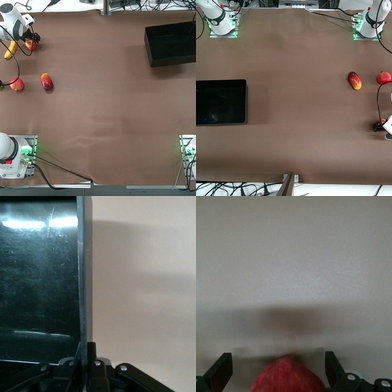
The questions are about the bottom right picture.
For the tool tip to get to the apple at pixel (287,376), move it 0.3 inches right, 0.0 inches down and 1.4 inches back.
